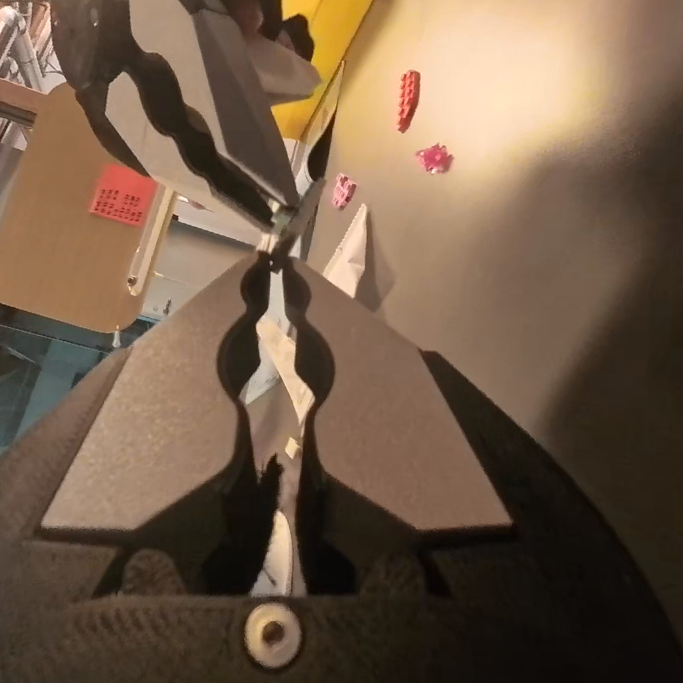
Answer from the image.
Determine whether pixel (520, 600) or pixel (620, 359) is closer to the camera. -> Pixel (520, 600) is the nearer one.
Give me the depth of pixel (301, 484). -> The camera is 27.5 centimetres from pixel (301, 484).
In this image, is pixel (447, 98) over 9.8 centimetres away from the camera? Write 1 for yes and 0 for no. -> 1
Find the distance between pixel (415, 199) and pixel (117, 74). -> I'd say 14.7 centimetres.
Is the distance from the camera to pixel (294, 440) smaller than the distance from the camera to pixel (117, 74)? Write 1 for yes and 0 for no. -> 0
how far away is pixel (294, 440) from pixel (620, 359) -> Somewhere around 21.8 centimetres.
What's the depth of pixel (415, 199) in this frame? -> Estimated at 24.1 centimetres.
